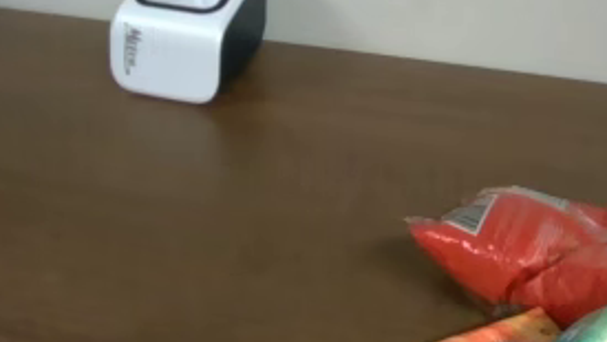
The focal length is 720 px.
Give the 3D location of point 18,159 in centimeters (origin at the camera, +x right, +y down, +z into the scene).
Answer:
(-18.2, -0.8, 47.9)

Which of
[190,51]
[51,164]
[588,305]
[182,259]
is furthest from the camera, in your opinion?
[190,51]

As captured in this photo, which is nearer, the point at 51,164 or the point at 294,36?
the point at 51,164

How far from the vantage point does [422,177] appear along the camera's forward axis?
466 mm

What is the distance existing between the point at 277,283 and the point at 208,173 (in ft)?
0.38

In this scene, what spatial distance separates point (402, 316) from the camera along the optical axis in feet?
1.17

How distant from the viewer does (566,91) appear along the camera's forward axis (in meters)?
0.58

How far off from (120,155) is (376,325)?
0.22 m

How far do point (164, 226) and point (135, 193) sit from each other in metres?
0.04

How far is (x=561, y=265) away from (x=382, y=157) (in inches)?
7.20

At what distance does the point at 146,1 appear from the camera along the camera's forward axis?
543 mm

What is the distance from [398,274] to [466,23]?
299 millimetres

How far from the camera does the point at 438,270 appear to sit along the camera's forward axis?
1.263ft

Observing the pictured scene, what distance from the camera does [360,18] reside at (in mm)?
629

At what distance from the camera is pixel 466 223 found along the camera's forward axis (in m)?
0.34

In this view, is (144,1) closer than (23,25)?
Yes

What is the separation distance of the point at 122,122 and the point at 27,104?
0.260 feet

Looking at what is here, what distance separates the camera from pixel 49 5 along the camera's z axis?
2.329 ft

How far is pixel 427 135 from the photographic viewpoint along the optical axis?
51.3cm

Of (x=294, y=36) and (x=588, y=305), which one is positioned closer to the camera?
(x=588, y=305)

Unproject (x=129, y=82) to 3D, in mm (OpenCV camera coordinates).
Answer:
(-131, -68, 557)

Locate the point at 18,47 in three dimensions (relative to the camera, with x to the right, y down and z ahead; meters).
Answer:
(-0.244, -0.108, 0.635)

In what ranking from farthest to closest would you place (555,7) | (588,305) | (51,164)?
(555,7) → (51,164) → (588,305)
